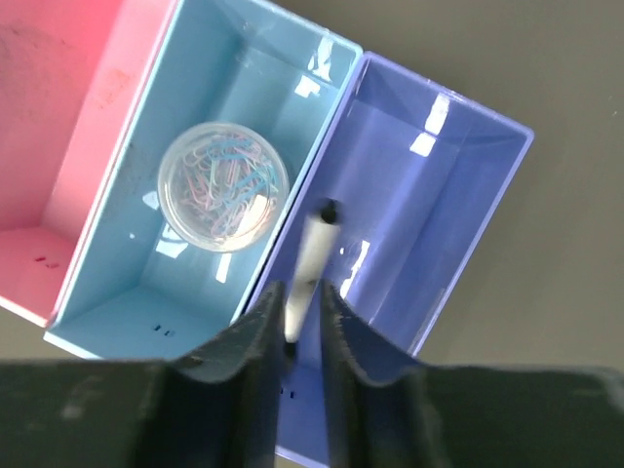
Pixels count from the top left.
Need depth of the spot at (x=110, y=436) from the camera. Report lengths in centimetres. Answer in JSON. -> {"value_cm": 3.0}
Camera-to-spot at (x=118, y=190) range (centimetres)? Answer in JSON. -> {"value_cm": 16.6}
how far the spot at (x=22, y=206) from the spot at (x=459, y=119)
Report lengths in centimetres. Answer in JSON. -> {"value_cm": 23.8}
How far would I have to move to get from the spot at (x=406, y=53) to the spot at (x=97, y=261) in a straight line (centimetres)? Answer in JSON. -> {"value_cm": 19.3}
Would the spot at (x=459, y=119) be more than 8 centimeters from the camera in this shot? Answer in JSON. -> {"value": true}
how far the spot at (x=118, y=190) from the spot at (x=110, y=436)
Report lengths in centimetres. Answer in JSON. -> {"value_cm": 15.6}
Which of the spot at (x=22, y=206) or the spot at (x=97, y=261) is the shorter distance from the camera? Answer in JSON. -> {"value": "spot at (x=97, y=261)"}
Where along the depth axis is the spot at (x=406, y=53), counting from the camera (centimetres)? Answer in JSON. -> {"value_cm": 21.2}
